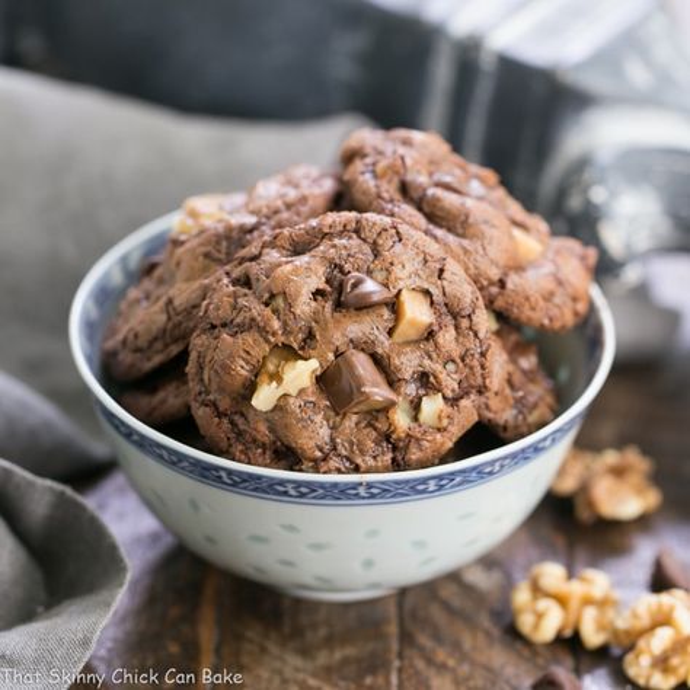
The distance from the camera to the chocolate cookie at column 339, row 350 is 36.2 centimetres.
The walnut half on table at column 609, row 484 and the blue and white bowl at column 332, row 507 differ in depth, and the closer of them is the blue and white bowl.
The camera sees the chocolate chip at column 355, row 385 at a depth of 35.7 centimetres.
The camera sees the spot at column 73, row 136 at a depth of 54.3 centimetres.
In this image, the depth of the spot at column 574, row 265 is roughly 40.1 centimetres.
